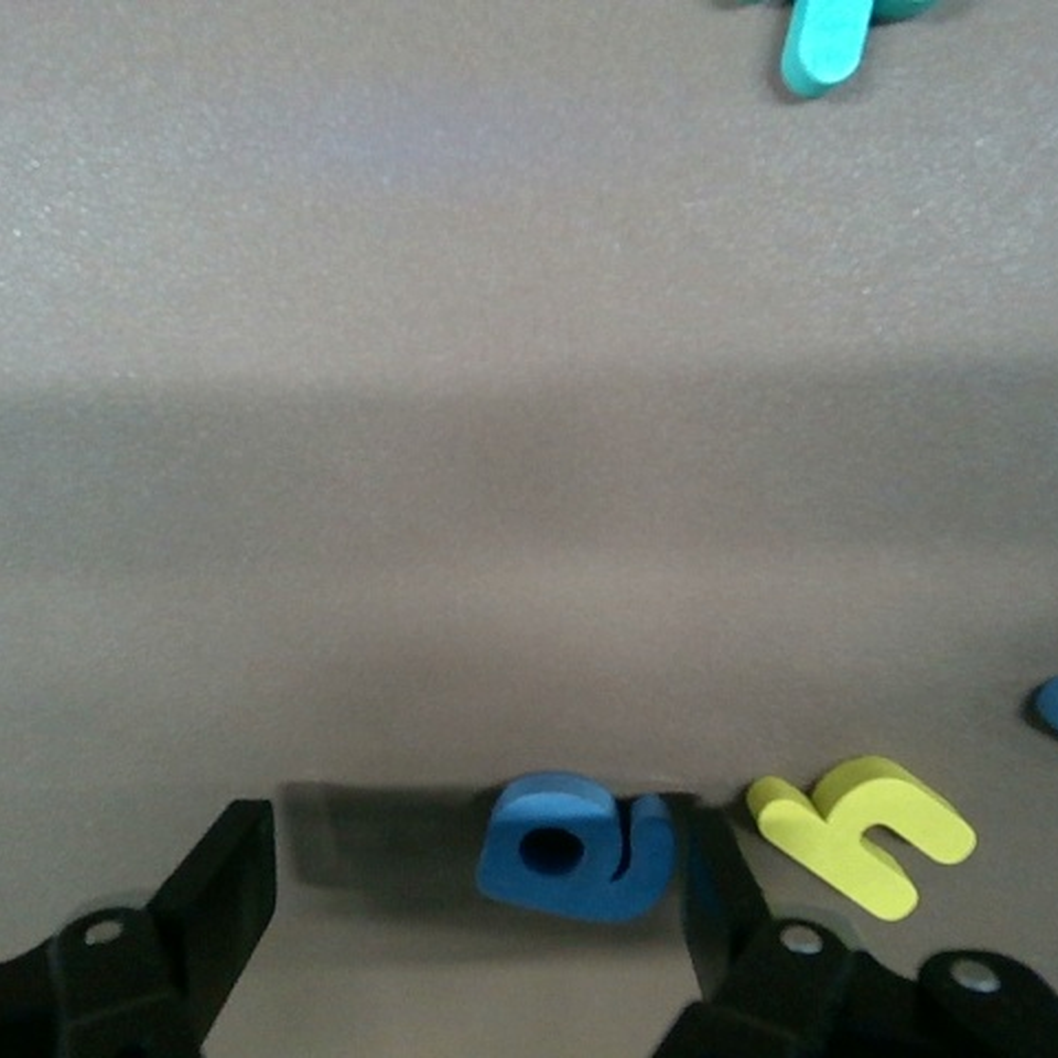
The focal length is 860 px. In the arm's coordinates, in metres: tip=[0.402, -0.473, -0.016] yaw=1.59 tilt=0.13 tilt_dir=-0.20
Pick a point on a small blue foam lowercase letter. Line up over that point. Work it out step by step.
Small blue foam lowercase letter: pixel (574, 843)
Spot straight below the gripper: (477, 861)
Gap right in the image: about 0.018 m
Gap up in the image: about 0.012 m
Image right, in the arm's axes = (cos(yaw), sin(yaw)) = (cos(1.59), sin(1.59)) = (-0.019, 1.000)
Image up, in the arm's axes = (-sin(yaw), cos(yaw)) = (-1.000, -0.019)
Move = gap right * image right + gap up * image up = 0.018 * (-0.019, 1.000) + 0.012 * (-1.000, -0.019) = (-0.012, 0.018) m
Target = tip + move = (0.402, -0.473) + (-0.012, 0.018) = (0.390, -0.455) m
Length of the move = sqrt((-0.012)^2 + 0.018^2) = 0.022 m
Lined up before the move (within 0.02 m)? 0.022 >= 0.02, so no
